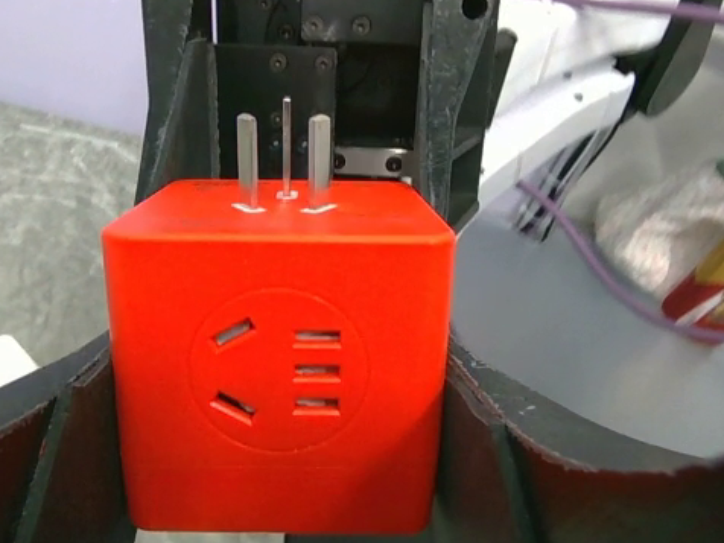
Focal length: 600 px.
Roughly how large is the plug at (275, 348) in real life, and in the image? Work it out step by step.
Actual span ≈ 7.0 cm
Endpoints: (272, 531), (279, 179)
Span in pixels = √((279 − 272)² + (531 − 179)²) = 352 px
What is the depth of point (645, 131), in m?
0.806
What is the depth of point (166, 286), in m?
0.095
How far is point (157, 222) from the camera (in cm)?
10.0
